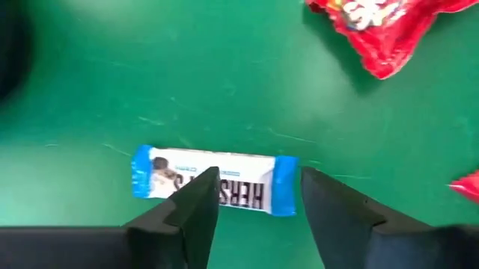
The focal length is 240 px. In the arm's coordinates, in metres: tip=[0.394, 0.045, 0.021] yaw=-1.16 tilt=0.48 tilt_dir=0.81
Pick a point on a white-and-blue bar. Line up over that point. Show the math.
White-and-blue bar: at (247, 186)
Where the gripper would land: (269, 175)
Offset right in the picture ≈ -0.013 m
Offset up in the picture ≈ -0.006 m
Picture right, in the arm's axes = (cos(yaw), sin(yaw)) = (cos(-1.16), sin(-1.16)) = (0.399, -0.917)
Picture up, in the arm's axes = (-sin(yaw), cos(yaw)) = (0.917, 0.399)
Move = offset right × picture right + offset up × picture up = -0.013 × (0.399, -0.917) + (-0.006) × (0.917, 0.399) = (-0.011, 0.010) m
Goal = tip + move = (0.394, 0.045) + (-0.011, 0.010) = (0.383, 0.055) m
Distance to move = √((-0.011)² + 0.010²) = 0.015 m
Lined up to begin with (within 0.02 m)? 0.015 < 0.02, so yes
